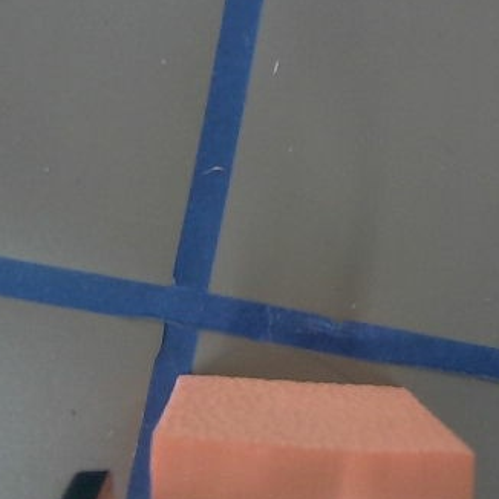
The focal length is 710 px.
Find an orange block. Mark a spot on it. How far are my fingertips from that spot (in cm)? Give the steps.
Where the fingertips would meet: pixel (325, 483), depth ~ 16.0 cm
Orange block: pixel (291, 485), depth ~ 12.5 cm
Forward = object depth - fingertip depth = 12.5 - 16.0 = -3.5 cm
Right of the fingertips ~ -0.9 cm
Down from the fingertips ~ -1.2 cm
Total distance = sqrt(forward**2 + right**2 + down**2) = sqrt((-3.5)**2 + (-0.9)**2 + (-1.2)**2) = 3.8 cm
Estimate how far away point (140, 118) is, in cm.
19.1
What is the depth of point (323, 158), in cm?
19.2
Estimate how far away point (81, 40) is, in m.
0.192
